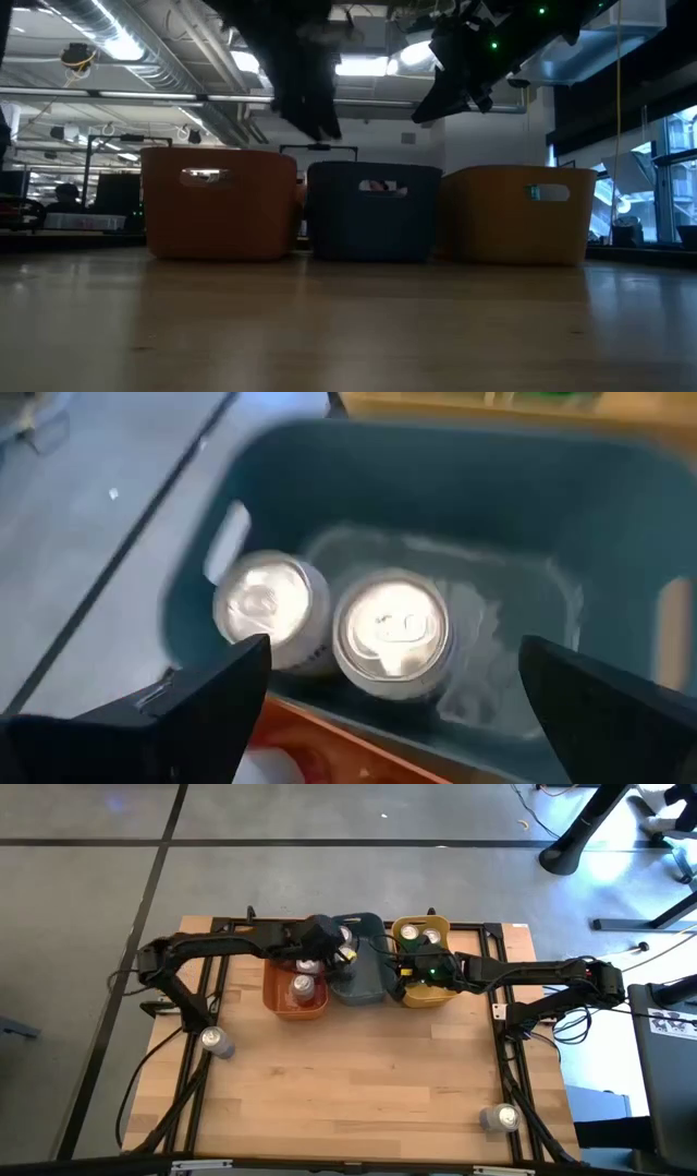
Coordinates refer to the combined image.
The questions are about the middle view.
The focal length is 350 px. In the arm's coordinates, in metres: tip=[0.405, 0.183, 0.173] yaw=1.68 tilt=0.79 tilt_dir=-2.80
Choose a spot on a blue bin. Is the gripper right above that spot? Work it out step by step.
Blue bin: pixel (611, 565)
Where the gripper would land: (400, 679)
Offset right in the image: about 0.137 m
Offset up in the image: about 0.084 m
Image right, in the arm's axes = (cos(yaw), sin(yaw)) = (cos(1.68), sin(1.68)) = (-0.109, 0.994)
Image up, in the arm's axes = (-sin(yaw), cos(yaw)) = (-0.994, -0.109)
Move = offset right * image right + offset up * image up = 0.137 * (-0.109, 0.994) + 0.084 * (-0.994, -0.109) = (-0.098, 0.127) m
New position = tip + move = (0.405, 0.183) + (-0.098, 0.127) = (0.307, 0.310) m
Length of the move = sqrt((-0.098)^2 + 0.127^2) = 0.160 m
Lined up (within 0.02 m)? 0.160 >= 0.02, so no
